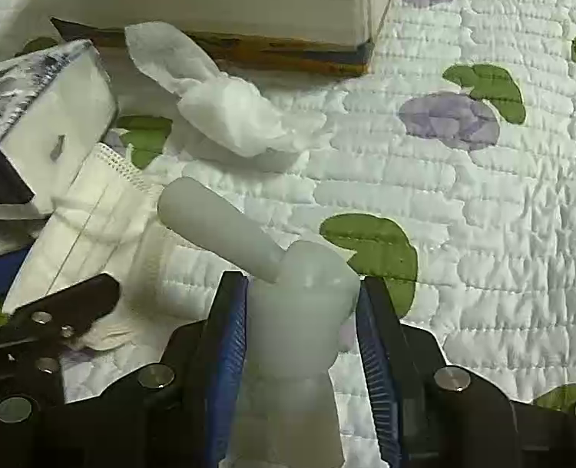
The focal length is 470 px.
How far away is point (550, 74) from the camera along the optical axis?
211 millimetres

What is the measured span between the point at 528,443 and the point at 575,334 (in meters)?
0.098

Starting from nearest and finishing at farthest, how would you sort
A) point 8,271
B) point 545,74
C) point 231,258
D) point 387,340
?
point 387,340, point 231,258, point 8,271, point 545,74

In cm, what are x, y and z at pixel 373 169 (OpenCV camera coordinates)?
(3.7, -2.7, 20.1)

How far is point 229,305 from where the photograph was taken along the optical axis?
0.345 ft

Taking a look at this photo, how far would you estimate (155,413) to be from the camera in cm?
7.5

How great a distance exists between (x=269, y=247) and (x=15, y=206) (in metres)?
0.132

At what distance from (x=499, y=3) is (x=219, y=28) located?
168 millimetres

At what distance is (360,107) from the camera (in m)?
0.221

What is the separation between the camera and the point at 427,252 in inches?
6.97

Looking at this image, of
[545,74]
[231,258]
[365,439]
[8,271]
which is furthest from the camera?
[545,74]

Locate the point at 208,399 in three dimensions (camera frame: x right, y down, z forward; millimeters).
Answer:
(-13, 28, 77)

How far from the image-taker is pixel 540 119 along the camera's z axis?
199 millimetres

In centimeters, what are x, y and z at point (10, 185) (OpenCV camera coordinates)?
(-11.8, -1.7, 17.6)

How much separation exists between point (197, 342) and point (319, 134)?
14.5 cm

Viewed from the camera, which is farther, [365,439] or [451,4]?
[451,4]

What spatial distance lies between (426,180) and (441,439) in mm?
139

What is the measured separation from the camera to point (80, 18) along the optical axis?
0.242 meters

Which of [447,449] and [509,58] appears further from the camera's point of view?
[509,58]

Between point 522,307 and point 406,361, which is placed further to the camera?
point 522,307

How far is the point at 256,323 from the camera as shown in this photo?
0.388 feet

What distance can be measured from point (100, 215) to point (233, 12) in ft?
0.372

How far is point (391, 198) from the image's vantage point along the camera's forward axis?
191mm
